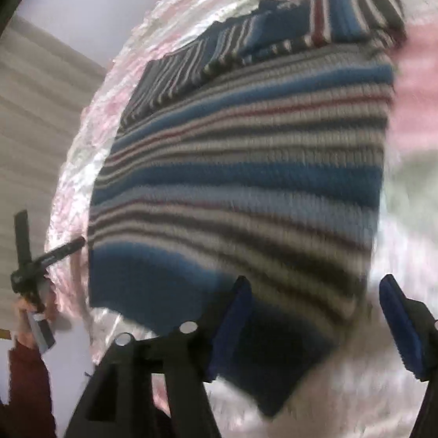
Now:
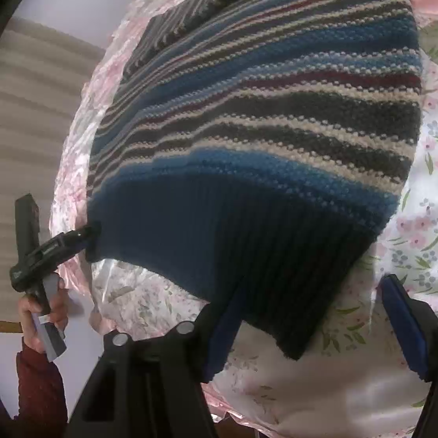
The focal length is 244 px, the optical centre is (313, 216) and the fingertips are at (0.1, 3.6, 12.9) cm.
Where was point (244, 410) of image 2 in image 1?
out of view
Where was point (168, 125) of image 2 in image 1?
[164, 214]
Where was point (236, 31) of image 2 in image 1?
[224, 125]
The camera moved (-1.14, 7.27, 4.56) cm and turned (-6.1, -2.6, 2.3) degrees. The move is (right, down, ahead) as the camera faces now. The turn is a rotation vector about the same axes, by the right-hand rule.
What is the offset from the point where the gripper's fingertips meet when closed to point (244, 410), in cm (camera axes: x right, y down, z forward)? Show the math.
Same point in image 1: out of view, so can't triangulate
Estimated depth: about 15.6 cm
Right of the camera: about -6.1 cm
Down from the camera: about 17.0 cm
From the fingertips = (right, down, depth) - fingertips = (-6.1, 17.0, 15.6) - (0.1, 3.6, 12.9) = (-6.2, 13.4, 2.7) cm
Between the fingers? no
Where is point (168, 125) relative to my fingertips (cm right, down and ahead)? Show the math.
Same point in image 1: (164, 214)
Lens distortion: too large to triangulate
Estimated depth: about 20.9 cm
Right of the camera: about -15.2 cm
Down from the camera: about -9.5 cm
From the fingertips = (right, down, depth) - fingertips = (-15.2, -9.5, 20.9) - (0.1, 3.6, 12.9) = (-15.3, -13.1, 8.0) cm
Between the fingers? no
